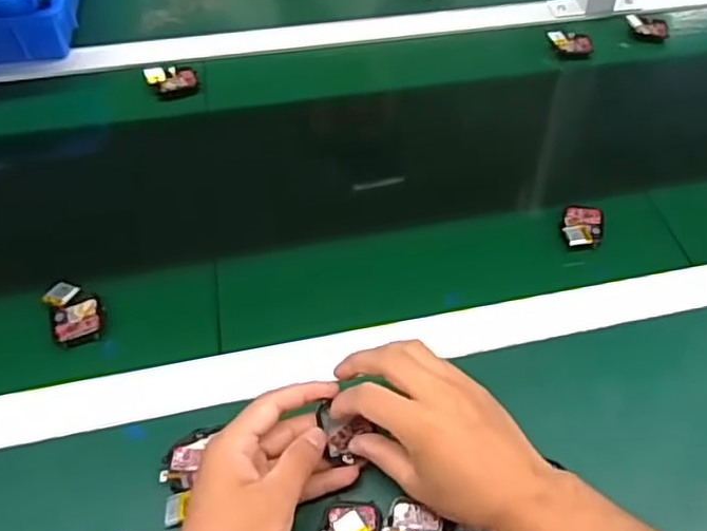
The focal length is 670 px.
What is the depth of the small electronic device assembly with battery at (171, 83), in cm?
72.9
